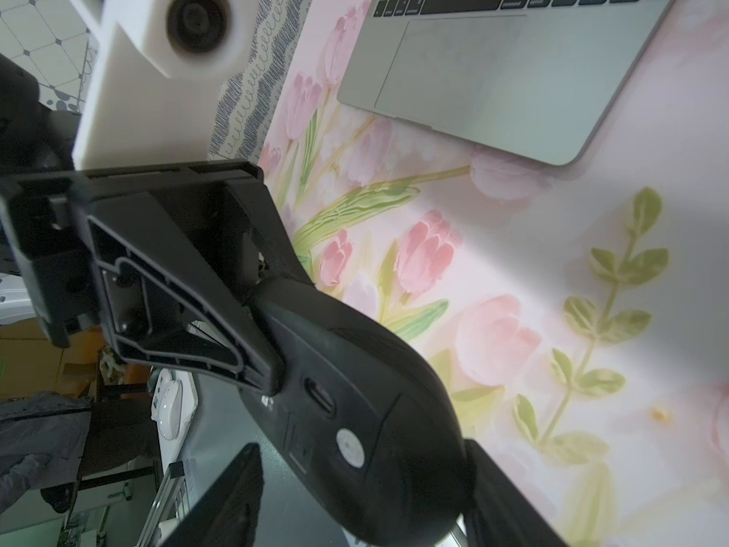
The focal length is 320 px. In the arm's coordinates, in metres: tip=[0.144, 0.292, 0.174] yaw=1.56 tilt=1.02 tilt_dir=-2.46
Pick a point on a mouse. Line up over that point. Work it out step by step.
Mouse: pixel (348, 395)
Going straight down, the gripper lands at: (359, 459)
Error right in the picture ~ 0.010 m (as if seen from straight overhead; perspective puts the point's pixel left of the landing spot)
Error up in the picture ~ 0.018 m
Picture right, in the arm's axes = (cos(yaw), sin(yaw)) = (cos(1.56), sin(1.56)) = (0.011, 1.000)
Picture up, in the arm's axes = (-sin(yaw), cos(yaw)) = (-1.000, 0.011)
Move = error right * picture right + error up * picture up = 0.010 * (0.011, 1.000) + 0.018 * (-1.000, 0.011) = (-0.018, 0.010) m
New position = tip + move = (0.144, 0.292) + (-0.018, 0.010) = (0.126, 0.302) m
Length of the move = sqrt((-0.018)**2 + 0.010**2) = 0.021 m
Lined up before moving (within 0.02 m)? 0.021 >= 0.02, so no
